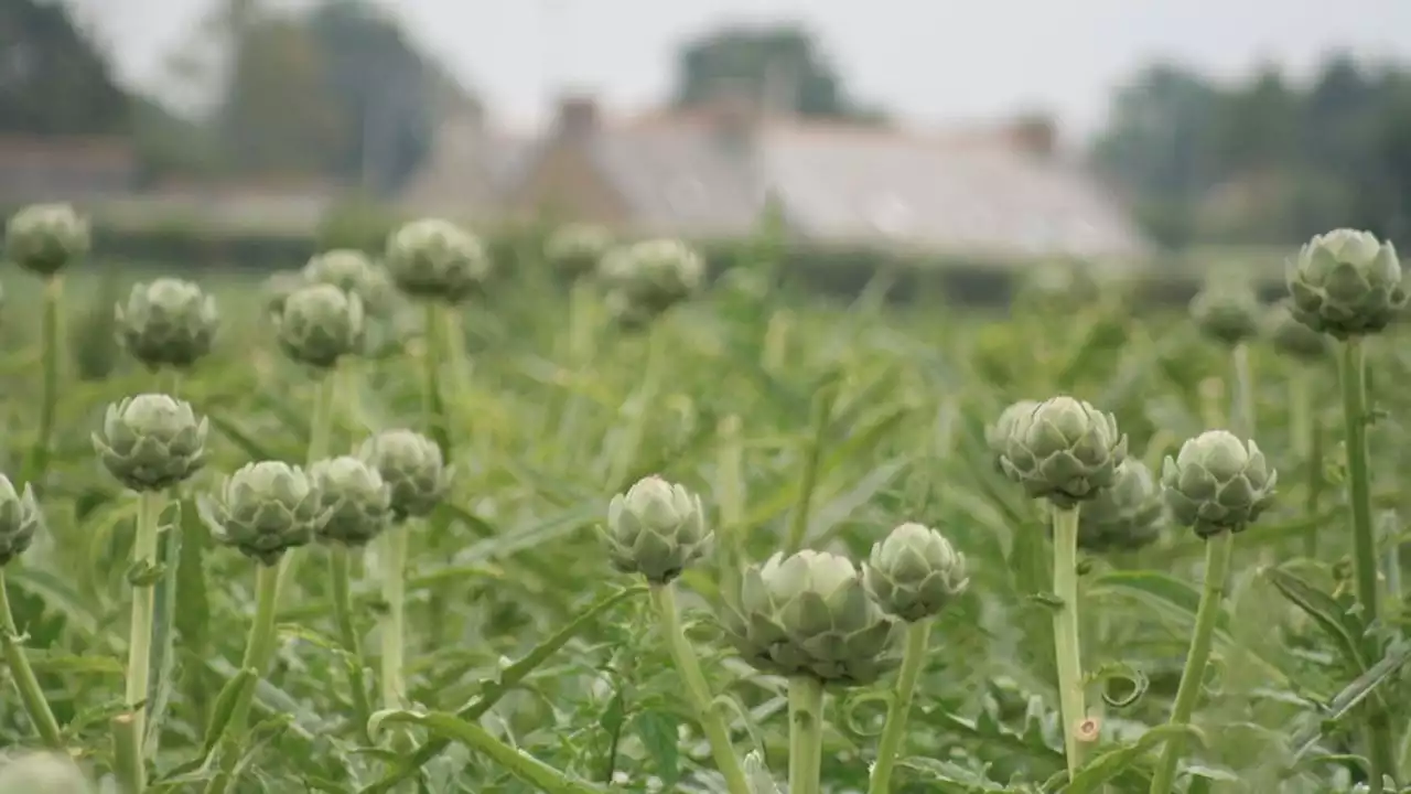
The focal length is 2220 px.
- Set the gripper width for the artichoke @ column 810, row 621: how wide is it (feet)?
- 0.4 feet
